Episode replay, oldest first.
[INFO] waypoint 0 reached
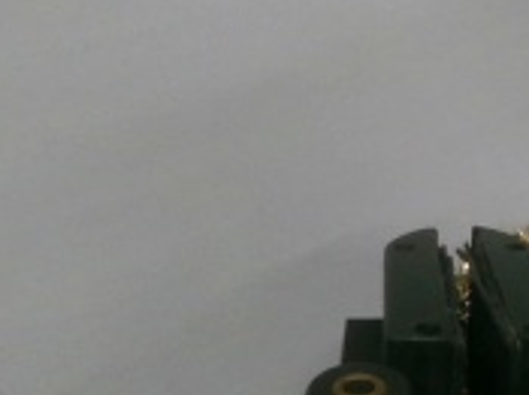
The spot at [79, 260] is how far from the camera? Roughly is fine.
about 0.13 m
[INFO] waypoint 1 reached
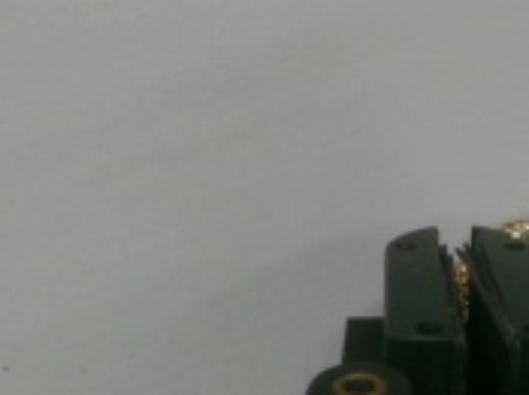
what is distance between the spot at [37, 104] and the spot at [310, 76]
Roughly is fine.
about 0.06 m
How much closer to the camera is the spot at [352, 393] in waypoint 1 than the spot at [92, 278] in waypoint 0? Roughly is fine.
0.06 m
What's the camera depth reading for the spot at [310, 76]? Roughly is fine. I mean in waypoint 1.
about 0.14 m
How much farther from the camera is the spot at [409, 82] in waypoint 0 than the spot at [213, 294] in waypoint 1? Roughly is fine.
0.02 m
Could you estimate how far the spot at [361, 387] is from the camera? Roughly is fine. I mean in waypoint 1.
about 0.07 m
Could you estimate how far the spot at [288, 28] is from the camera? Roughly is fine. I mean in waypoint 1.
about 0.15 m
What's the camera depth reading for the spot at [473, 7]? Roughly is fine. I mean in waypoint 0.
about 0.15 m
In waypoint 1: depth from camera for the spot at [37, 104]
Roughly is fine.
about 0.15 m
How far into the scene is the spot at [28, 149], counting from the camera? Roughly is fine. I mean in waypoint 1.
about 0.14 m
